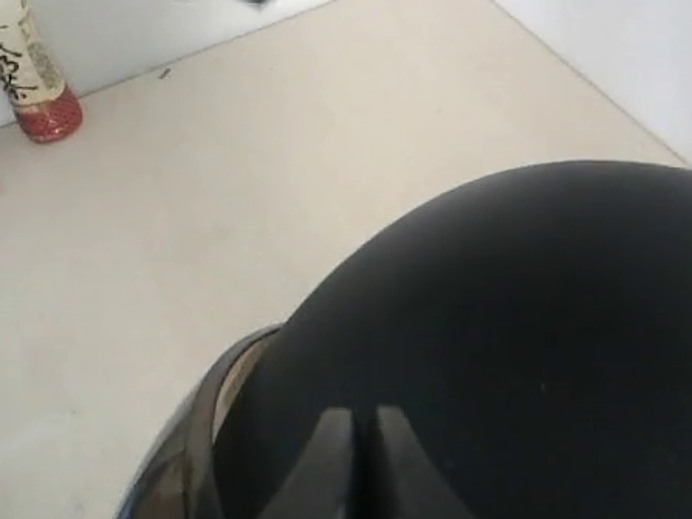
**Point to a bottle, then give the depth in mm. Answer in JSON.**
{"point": [16, 56], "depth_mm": 890}

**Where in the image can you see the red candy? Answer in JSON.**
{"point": null}

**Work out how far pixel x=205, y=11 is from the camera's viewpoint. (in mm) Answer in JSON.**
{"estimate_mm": 984}

